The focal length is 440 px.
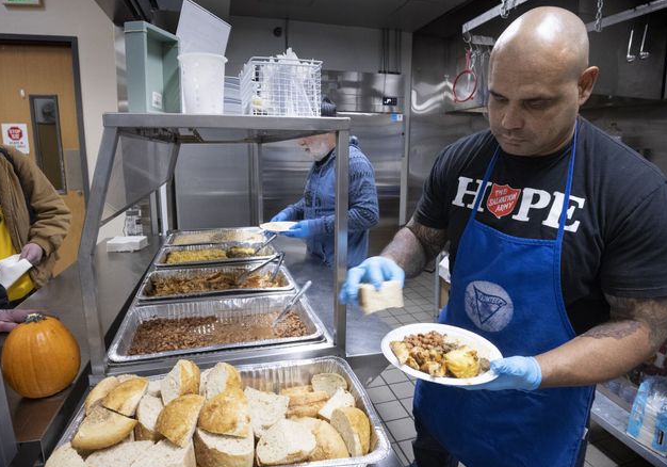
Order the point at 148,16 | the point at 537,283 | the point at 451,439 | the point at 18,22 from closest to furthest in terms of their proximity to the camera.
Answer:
the point at 537,283 < the point at 451,439 < the point at 148,16 < the point at 18,22

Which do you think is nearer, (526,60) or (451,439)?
(526,60)

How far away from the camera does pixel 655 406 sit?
2282 mm

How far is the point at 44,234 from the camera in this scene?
2480 millimetres

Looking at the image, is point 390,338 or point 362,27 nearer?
point 390,338

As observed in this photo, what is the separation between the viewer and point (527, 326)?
134 cm

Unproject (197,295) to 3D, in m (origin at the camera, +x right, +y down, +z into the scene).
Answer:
(-0.61, 0.28, 1.95)

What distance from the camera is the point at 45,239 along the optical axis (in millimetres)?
2476

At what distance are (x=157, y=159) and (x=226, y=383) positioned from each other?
193 centimetres

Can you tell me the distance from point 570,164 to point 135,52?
4.42ft

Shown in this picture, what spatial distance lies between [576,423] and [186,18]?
1.89 m

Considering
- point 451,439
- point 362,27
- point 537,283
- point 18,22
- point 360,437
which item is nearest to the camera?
point 360,437

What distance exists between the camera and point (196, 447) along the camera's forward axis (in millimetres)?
967

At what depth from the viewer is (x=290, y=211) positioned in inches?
138

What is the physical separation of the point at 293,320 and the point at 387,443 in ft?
2.65

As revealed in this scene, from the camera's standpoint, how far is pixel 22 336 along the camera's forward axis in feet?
3.90

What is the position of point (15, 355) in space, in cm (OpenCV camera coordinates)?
(-86, 33, 115)

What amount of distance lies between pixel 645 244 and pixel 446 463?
1233 millimetres

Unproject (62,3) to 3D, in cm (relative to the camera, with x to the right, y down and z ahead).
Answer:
(-259, -218, 423)

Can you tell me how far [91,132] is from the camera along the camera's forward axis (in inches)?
174

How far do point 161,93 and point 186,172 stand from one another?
13.2ft

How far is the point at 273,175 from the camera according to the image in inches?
228

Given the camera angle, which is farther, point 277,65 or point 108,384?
point 277,65
